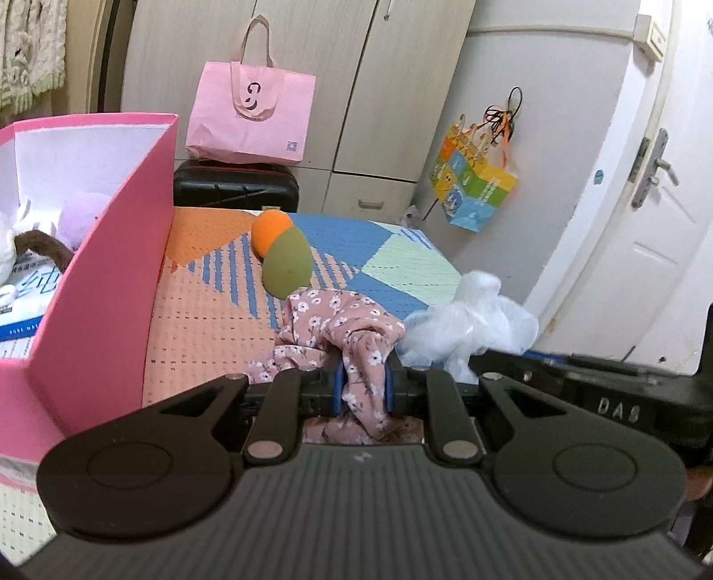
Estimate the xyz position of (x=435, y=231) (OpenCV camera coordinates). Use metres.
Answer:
(0.264, -0.155, 1.134)

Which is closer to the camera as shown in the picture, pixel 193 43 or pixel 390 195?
pixel 193 43

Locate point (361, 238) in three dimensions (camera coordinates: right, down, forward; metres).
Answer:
(0.002, -0.042, 0.382)

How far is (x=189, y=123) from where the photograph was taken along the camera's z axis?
27.31 inches

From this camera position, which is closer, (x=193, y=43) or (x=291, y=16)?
(x=193, y=43)

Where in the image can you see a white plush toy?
(7, 249)

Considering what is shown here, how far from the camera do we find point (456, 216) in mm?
837

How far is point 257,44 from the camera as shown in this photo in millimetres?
731

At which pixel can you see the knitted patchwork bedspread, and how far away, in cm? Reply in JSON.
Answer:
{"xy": [214, 321], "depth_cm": 21.7}

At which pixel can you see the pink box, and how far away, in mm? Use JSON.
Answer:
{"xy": [102, 286], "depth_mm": 95}

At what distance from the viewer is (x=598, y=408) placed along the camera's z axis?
0.10m

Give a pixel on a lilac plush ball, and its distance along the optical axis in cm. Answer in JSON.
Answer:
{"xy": [82, 219], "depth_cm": 20.6}

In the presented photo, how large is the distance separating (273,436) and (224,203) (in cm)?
79.8

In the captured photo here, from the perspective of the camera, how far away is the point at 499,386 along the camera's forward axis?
8.7cm

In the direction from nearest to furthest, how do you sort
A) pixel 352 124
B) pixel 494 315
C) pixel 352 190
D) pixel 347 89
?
1. pixel 494 315
2. pixel 347 89
3. pixel 352 124
4. pixel 352 190

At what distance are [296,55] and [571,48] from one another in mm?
752

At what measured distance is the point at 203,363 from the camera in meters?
0.19

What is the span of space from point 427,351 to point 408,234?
0.27 meters

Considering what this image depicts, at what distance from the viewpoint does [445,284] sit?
0.35 m

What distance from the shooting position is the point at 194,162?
31.59 inches

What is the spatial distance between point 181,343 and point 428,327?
0.16 m

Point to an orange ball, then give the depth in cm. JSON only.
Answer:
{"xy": [269, 232], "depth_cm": 28.0}

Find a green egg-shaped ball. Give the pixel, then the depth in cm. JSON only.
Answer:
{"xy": [287, 263], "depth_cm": 25.1}
